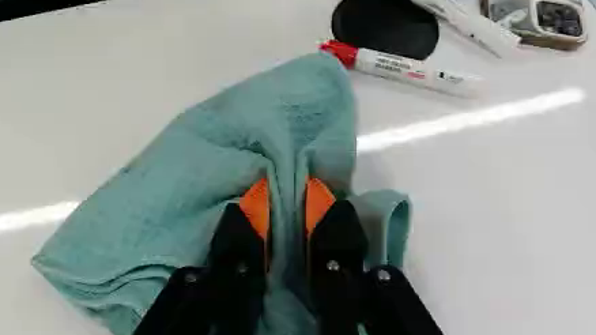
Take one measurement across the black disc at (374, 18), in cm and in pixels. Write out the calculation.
Physical span ~ 8.8 cm
Edges: (335, 10), (439, 32)
Apparent span = sqrt((439 - 335)**2 + (32 - 10)**2) = 106 px
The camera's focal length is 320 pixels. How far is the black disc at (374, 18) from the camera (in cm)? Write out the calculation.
Distance from the camera = focal length * physical span / apparent span = 320 * 8.8 / 106 = 26.6 cm
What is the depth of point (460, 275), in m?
0.19
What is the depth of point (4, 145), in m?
0.23
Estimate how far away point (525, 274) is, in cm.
19.2
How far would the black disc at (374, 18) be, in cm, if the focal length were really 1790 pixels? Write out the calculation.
Distance from the camera = focal length * physical span / apparent span = 1790 * 8.8 / 106 = 148.6 cm
